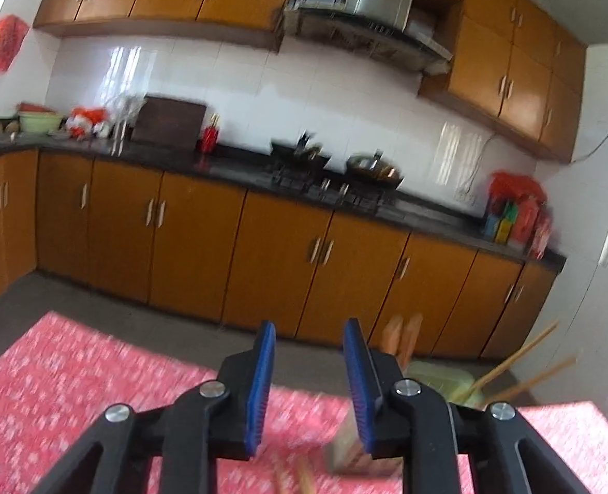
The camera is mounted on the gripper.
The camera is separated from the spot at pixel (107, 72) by 1.58 metres.
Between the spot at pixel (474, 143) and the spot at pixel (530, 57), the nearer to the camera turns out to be the spot at pixel (530, 57).
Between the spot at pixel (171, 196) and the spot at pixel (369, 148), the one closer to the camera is the spot at pixel (171, 196).
